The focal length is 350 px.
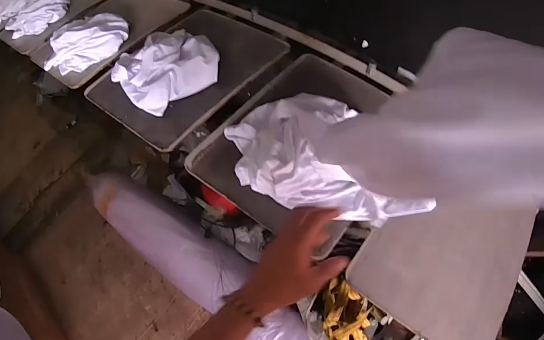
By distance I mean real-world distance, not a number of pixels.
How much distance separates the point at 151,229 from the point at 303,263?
1137 millimetres

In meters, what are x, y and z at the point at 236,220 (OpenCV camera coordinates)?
(-0.141, 0.198, 1.371)

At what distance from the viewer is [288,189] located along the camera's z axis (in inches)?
30.84

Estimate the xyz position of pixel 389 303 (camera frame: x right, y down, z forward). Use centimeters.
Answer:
(25.3, 27.5, 68.4)

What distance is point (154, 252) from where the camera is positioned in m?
1.429

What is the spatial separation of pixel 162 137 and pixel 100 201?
801 mm

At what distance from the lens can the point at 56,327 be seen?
1287 millimetres

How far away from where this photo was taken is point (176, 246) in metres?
1.387

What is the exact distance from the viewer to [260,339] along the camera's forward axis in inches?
48.01

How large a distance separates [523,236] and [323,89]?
0.703 m

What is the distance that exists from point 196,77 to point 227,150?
0.808ft

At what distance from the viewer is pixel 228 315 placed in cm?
37.6

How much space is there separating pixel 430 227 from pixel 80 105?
2051 mm

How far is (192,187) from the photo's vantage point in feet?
4.809

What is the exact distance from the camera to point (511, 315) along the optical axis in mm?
4712

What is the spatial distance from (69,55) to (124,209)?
69.8 centimetres

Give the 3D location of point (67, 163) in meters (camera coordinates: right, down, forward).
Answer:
(-1.164, -0.071, 1.783)

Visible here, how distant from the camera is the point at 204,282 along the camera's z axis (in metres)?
1.367
